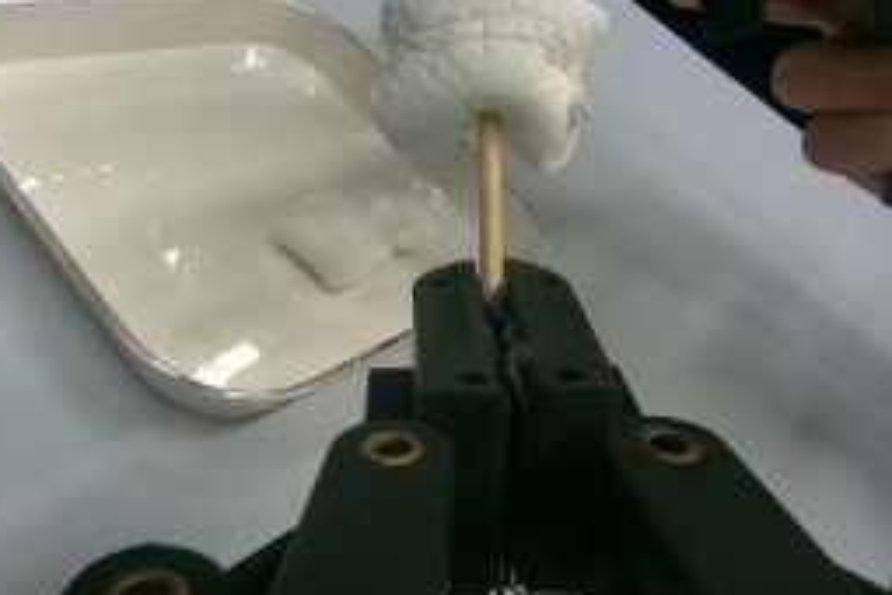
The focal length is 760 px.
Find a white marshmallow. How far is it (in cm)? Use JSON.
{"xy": [491, 40], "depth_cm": 13.3}
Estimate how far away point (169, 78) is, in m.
0.256
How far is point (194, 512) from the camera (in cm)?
16.2
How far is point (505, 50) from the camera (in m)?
0.131
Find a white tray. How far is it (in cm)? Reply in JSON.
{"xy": [162, 113], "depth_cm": 24.2}
